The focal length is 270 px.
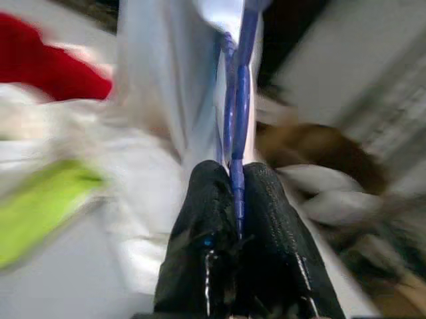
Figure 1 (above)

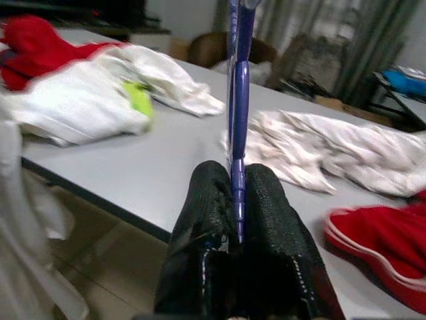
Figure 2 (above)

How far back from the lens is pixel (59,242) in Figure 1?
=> It's roughly 9.0 inches from the lens.
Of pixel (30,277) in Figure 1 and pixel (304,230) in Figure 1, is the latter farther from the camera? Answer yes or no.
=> no
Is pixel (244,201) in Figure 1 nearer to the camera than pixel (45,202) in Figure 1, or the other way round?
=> It's pixel (244,201) in Figure 1.
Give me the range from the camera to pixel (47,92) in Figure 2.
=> The camera is 14.1 inches from pixel (47,92) in Figure 2.
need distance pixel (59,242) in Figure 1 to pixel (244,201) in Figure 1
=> Roughly 8.5 inches.
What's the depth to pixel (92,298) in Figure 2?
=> It's about 33.3 inches away.
